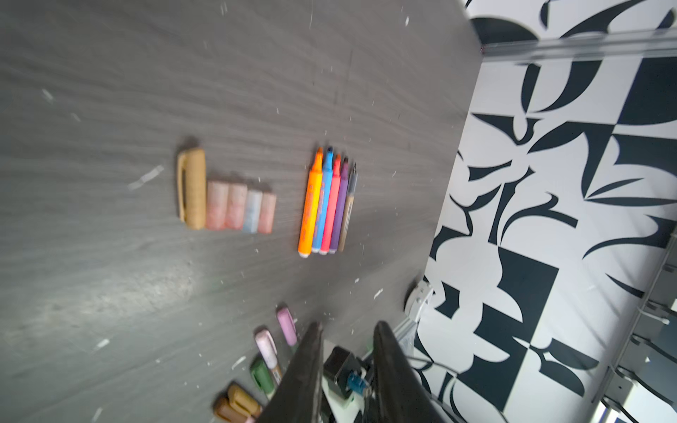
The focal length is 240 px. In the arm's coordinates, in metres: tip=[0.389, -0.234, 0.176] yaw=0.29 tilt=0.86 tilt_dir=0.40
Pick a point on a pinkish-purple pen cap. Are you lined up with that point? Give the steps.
Pinkish-purple pen cap: pixel (285, 319)
Where the gripper would land, going straight down: (199, 222)
Gap right in the image ≈ 0.073 m
Gap up in the image ≈ -0.163 m
Image right, in the arm's axes = (cos(yaw), sin(yaw)) = (cos(0.29), sin(0.29)) = (0.958, 0.286)
Image up, in the arm's axes = (-sin(yaw), cos(yaw)) = (-0.286, 0.958)
Move = gap right * image right + gap up * image up = 0.073 * (0.958, 0.286) + (-0.163) * (-0.286, 0.958) = (0.117, -0.135) m
Goal = tip + move = (0.389, -0.234) + (0.117, -0.135) = (0.506, -0.369) m
Length of the move = sqrt(0.117^2 + (-0.135)^2) = 0.179 m
Lined up (within 0.02 m)? 0.179 >= 0.02, so no
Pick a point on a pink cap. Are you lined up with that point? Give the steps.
Pink cap: pixel (264, 338)
Where the gripper would land, going straight down: (199, 222)
Gap right in the image ≈ 0.040 m
Gap up in the image ≈ -0.161 m
Image right, in the arm's axes = (cos(yaw), sin(yaw)) = (cos(0.29), sin(0.29)) = (0.958, 0.286)
Image up, in the arm's axes = (-sin(yaw), cos(yaw)) = (-0.286, 0.958)
Move = gap right * image right + gap up * image up = 0.040 * (0.958, 0.286) + (-0.161) * (-0.286, 0.958) = (0.084, -0.143) m
Goal = tip + move = (0.389, -0.234) + (0.084, -0.143) = (0.473, -0.377) m
Length of the move = sqrt(0.084^2 + (-0.143)^2) = 0.166 m
Lined up (within 0.02 m)? 0.166 >= 0.02, so no
